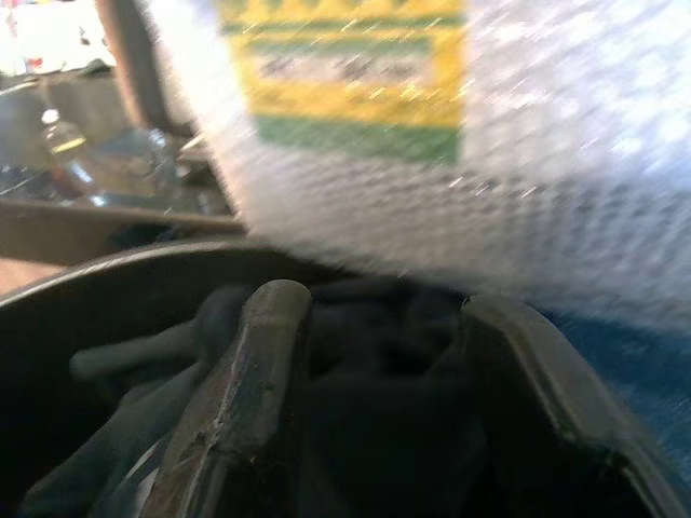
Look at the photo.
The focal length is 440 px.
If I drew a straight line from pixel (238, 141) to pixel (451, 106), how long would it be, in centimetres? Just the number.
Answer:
9.7
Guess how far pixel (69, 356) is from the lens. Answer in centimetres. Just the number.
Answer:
23.9
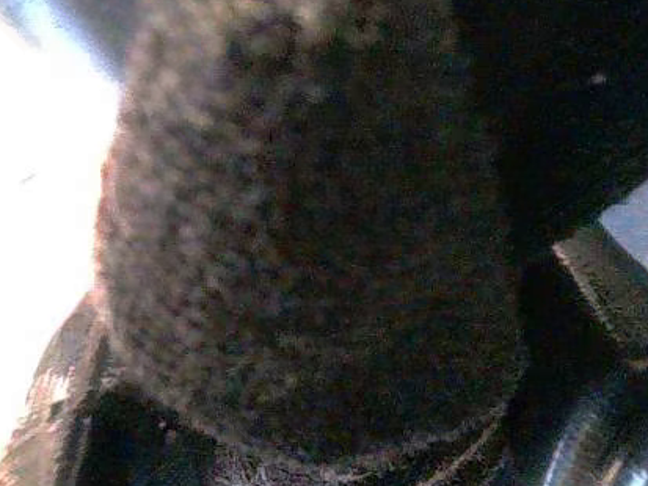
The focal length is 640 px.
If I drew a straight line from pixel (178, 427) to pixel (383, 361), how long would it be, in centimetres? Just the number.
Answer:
2.4
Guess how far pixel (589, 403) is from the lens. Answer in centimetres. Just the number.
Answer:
6.4
